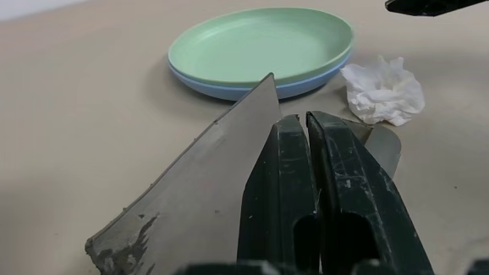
Let's figure out how wide the white tissue seen at [384, 90] is.
Answer: around 2.0 inches
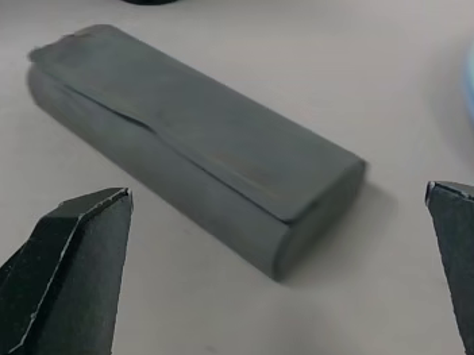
Let's figure out how wide the grey case seen at [254, 176] is.
Answer: around 2.0 inches
